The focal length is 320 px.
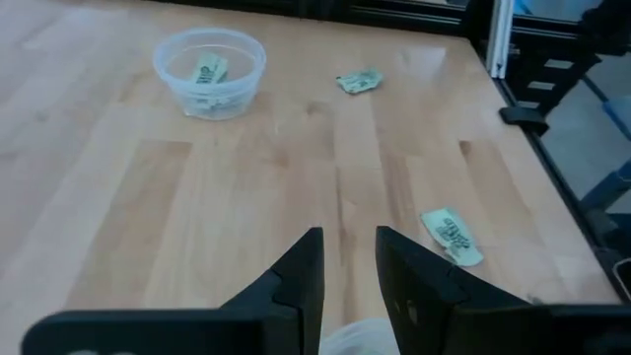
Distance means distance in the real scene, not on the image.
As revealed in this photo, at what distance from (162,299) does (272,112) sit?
20.9 cm

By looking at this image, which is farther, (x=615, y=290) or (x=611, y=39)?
(x=611, y=39)

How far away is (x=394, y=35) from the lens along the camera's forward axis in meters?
0.483

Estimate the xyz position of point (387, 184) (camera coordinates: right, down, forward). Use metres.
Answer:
(0.066, 0.004, 0.301)

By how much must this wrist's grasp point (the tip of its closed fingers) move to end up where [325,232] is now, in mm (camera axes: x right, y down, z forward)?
(-4, 23, 153)

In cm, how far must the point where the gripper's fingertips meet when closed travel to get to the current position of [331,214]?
16.4

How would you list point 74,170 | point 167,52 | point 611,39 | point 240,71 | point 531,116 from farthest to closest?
point 611,39 → point 531,116 → point 240,71 → point 167,52 → point 74,170

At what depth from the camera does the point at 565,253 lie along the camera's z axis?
0.900ft

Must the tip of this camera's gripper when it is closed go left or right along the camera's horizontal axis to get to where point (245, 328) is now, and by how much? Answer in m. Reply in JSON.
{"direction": "left", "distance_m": 0.018}

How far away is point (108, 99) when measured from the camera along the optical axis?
32.9 centimetres

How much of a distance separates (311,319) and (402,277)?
2.6 centimetres

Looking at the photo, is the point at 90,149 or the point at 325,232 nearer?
the point at 325,232

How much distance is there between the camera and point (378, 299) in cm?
23.2

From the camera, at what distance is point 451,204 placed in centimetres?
29.5

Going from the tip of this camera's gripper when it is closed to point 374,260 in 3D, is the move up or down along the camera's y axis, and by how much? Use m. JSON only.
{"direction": "down", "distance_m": 0.044}

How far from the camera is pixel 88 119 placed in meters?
0.307

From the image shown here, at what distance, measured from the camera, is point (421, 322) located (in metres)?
0.070

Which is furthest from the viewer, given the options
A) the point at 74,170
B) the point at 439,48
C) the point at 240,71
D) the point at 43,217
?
the point at 439,48

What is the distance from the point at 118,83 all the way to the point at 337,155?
0.825 ft

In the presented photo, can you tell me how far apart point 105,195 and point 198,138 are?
94mm

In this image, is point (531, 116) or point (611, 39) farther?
point (611, 39)

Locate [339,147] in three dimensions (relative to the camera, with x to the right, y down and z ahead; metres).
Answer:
(0.022, -0.034, 0.325)

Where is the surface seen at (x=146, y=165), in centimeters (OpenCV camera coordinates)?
(-15.3, -1.4, 28.2)

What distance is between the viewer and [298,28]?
1.516 feet

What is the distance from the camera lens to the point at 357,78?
1.314 feet

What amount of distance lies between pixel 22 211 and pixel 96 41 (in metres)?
0.245

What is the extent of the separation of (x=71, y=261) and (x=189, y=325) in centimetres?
25.0
